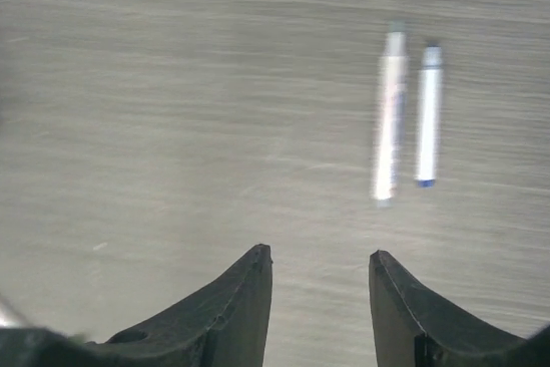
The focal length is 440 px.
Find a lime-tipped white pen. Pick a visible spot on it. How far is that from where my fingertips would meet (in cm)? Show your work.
Where the fingertips would meet: at (318, 259), depth ≈ 14.9 cm
Lime-tipped white pen: at (393, 61), depth ≈ 25.7 cm
Forward = object depth - fingertip depth = 25.7 - 14.9 = 10.8 cm
Right of the fingertips ≈ 4.2 cm
Down from the fingertips ≈ -10.4 cm
Straight-line distance = √(forward² + right² + down²) = √(10.8² + 4.2² + (-10.4)²) = 15.6 cm
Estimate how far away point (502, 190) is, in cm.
27.5
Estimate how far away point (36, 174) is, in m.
0.320
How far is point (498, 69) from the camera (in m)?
0.254
